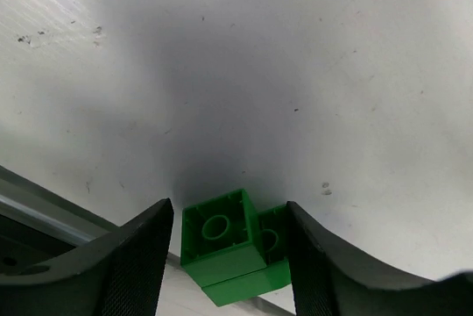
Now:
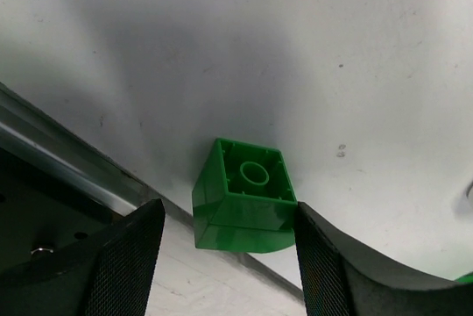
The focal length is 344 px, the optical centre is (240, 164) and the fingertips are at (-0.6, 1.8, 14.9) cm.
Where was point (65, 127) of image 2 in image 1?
[59, 195]
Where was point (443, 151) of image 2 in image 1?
[443, 176]
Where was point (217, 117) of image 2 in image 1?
[190, 171]
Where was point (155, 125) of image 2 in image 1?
[135, 184]
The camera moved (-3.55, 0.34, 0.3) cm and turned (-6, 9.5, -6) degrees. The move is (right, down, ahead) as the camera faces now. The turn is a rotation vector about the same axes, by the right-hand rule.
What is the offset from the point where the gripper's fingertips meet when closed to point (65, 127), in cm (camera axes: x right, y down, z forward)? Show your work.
Same point in image 1: (59, 195)
Lens distortion: small
With the camera's turn undone = (59, 195) rotated by (6, -9.5, 6) degrees = (-22, 136)
Disparity in x = -22 - 65 = -87 px
Pixels from centre = -22 - 240 = -262 px
Depth = (focal length * move right - pixels from centre * move ahead) / disparity = (344 * (-3.55) - (-262) * 0.3) / (-87) = (-1221.2 - (-78.6)) / (-87) = -1142.6 / (-87) = 13.1 cm
Right of the camera = (x - centre x) * depth / focal length = (65 - 240) * 13.1 / 344 = -6.7 cm
Down from the camera = (y - centre y) * depth / focal length = (127 - 164) * 13.1 / 344 = -1.4 cm
From the fingertips = (right, down, depth) - fingertips = (-6.7, -1.4, 13.1) - (-0.6, 1.8, 14.9) = (-6.1, -3.2, -1.8) cm
Between the fingers? no
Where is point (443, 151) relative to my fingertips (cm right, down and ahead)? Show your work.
Same point in image 1: (443, 176)
Lens distortion: small
With the camera's turn undone = (443, 176) rotated by (6, -9.5, 6) degrees = (372, 157)
Disparity in x = 372 - 443 = -71 px
Pixels from centre = 372 - 240 = 132 px
Depth = (focal length * move right - pixels from centre * move ahead) / disparity = (344 * (-3.55) - 132 * 0.3) / (-71) = (-1221.2 - 39.6) / (-71) = -1260.8 / (-71) = 17.8 cm
Right of the camera ≈ 10.7 cm
Down from the camera ≈ -0.7 cm
From the fingertips = (right, down, depth) - fingertips = (10.7, -0.7, 17.8) - (-0.6, 1.8, 14.9) = (11.3, -2.5, 2.9) cm
Between the fingers? no
